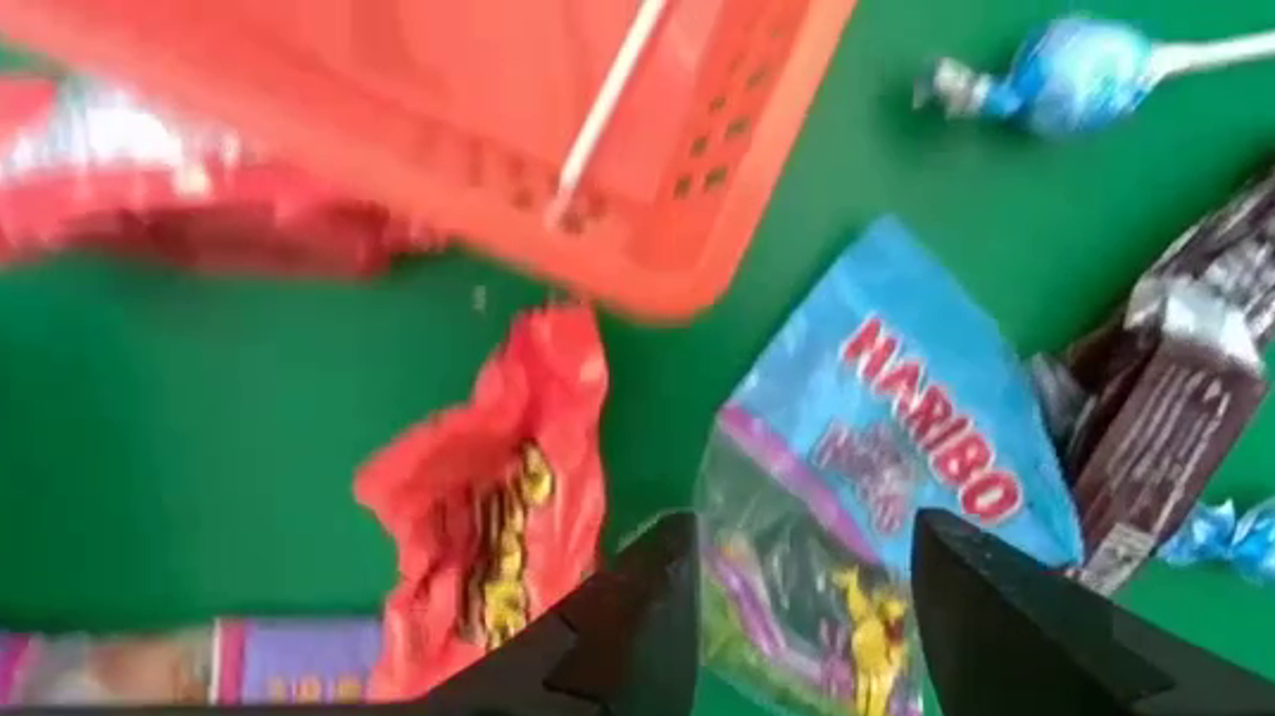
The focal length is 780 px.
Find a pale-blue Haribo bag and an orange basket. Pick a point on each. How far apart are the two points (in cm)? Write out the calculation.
Pale-blue Haribo bag: pixel (897, 407), depth ≈ 14.3 cm
Orange basket: pixel (448, 96), depth ≈ 13.2 cm
Difference in the image plane ≈ 9.6 cm
Depth difference = 14.3 - 13.2 = 1.1 cm
Straight-line distance = sqrt(difference in the image plane^2 + depth difference^2) = sqrt(9.6^2 + 1.1^2) = 9.7 cm
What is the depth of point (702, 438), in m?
0.153
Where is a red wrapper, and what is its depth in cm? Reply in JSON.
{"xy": [486, 514], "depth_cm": 13.6}
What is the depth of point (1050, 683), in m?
0.069
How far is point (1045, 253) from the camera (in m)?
0.153
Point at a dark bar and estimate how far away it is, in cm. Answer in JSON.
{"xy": [1209, 310], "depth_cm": 14.0}
